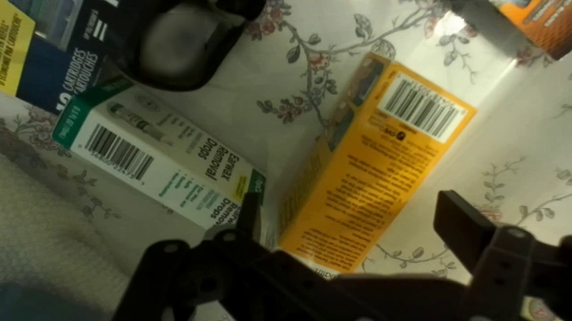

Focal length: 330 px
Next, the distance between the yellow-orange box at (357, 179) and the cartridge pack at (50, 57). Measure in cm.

16.5

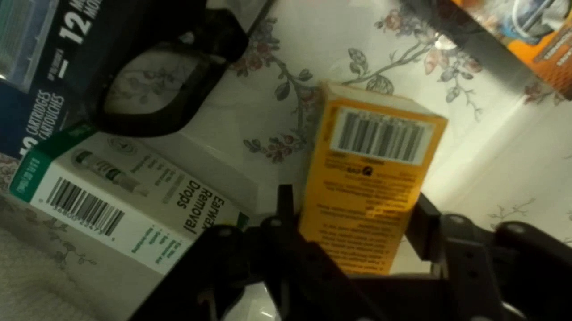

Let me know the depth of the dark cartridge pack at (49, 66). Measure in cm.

14.4

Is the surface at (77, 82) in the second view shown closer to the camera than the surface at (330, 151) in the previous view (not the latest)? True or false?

True.

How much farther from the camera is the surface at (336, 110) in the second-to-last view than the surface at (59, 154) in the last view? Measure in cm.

5.4

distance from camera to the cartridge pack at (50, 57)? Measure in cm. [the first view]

16.4

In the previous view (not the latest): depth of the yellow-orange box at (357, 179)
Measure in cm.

16.5

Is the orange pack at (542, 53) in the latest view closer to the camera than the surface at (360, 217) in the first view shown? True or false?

True.

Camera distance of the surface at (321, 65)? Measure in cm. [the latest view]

16.2

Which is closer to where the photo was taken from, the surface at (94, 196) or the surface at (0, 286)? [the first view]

surface at (0, 286)

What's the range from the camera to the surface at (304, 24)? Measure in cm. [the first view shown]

17.6

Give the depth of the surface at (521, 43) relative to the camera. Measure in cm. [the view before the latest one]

17.8

